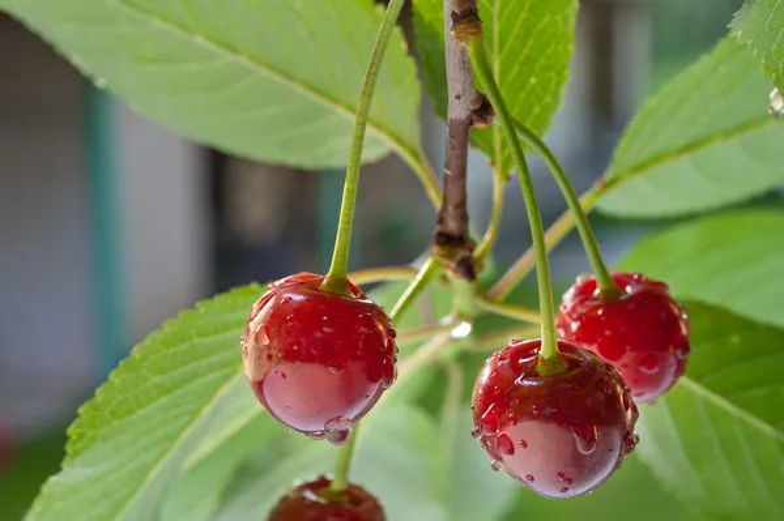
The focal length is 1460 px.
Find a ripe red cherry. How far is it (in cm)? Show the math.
Position in the image: (318, 355)
Edge pixels: (278, 281), (350, 431)
Apparent size = √((350 - 278)² + (431 - 281)²) = 166 px
Actual size ≈ 2.1 cm
Depth = focal length · actual size / apparent size = 1460 · 2.1 / 166 = 18.5 cm
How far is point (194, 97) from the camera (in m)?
0.265
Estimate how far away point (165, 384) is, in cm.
22.8
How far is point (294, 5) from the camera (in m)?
0.234
